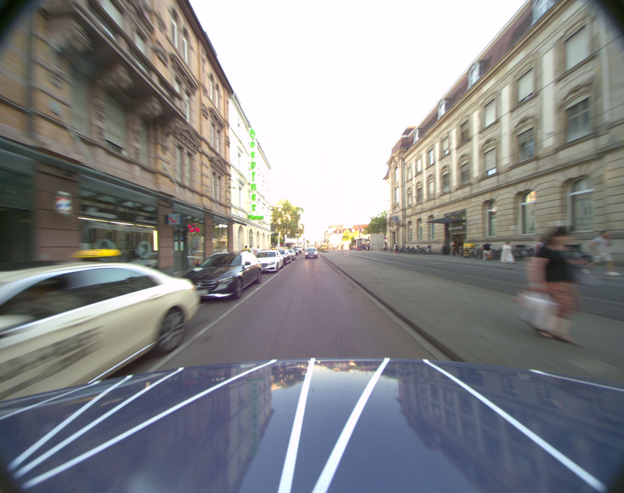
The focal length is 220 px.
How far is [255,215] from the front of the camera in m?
24.6

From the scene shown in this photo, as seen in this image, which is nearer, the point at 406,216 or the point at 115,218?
the point at 115,218

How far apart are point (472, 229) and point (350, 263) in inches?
585

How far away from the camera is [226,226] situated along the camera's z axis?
18.4 m

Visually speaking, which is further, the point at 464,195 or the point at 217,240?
the point at 464,195

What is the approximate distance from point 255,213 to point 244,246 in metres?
6.49

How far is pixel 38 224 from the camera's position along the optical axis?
562 centimetres

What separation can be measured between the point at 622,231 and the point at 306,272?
666 inches

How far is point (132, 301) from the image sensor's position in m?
2.90

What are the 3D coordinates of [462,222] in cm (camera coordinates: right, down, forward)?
(1716, -310, 2518)

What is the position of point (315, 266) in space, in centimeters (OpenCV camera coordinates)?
(17, 144, 1819)

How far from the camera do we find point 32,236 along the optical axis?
218 inches

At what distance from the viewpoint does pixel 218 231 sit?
54.1 feet

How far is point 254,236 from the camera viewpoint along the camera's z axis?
90.6ft

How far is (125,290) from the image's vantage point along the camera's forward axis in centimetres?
288

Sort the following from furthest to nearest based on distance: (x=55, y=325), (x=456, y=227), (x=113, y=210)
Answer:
1. (x=456, y=227)
2. (x=113, y=210)
3. (x=55, y=325)

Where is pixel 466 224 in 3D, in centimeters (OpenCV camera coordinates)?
(1671, -261, 2385)

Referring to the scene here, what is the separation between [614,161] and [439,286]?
45.6 feet

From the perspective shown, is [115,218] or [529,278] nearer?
[529,278]

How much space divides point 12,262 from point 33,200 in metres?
1.61

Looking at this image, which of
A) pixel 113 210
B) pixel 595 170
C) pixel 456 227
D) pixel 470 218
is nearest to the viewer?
pixel 113 210

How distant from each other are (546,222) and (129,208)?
24.9m

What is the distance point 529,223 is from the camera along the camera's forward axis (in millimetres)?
17715
